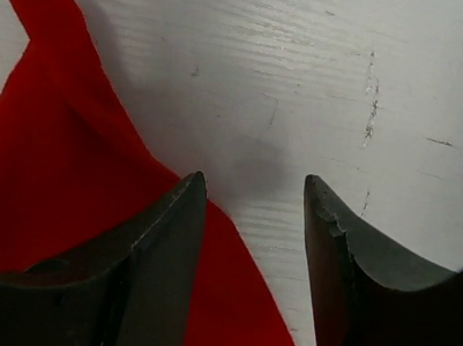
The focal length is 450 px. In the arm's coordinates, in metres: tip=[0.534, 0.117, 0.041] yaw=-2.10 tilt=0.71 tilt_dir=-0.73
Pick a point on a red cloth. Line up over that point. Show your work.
Red cloth: pixel (60, 167)
Where the gripper would land: (247, 169)
Gap right in the picture ≈ -0.064 m
Gap up in the picture ≈ 0.004 m
Picture right, in the arm's axes = (cos(yaw), sin(yaw)) = (cos(-2.10), sin(-2.10)) = (-0.505, -0.863)
Picture up, in the arm's axes = (-sin(yaw), cos(yaw)) = (0.863, -0.505)
Move = gap right × picture right + gap up × picture up = -0.064 × (-0.505, -0.863) + 0.004 × (0.863, -0.505) = (0.036, 0.053) m
New position = tip + move = (0.534, 0.117) + (0.036, 0.053) = (0.570, 0.170) m
Distance to move = √(0.036² + 0.053²) = 0.064 m
Lined up before the move (within 0.02 m)? 0.064 ≥ 0.02, so no
